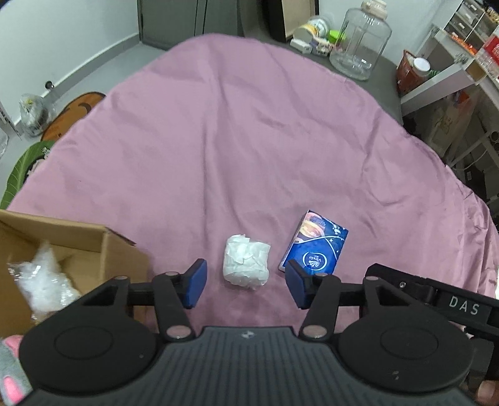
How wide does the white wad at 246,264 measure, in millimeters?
39 mm

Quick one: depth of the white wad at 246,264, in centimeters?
19.3 cm

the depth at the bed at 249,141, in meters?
0.274 m

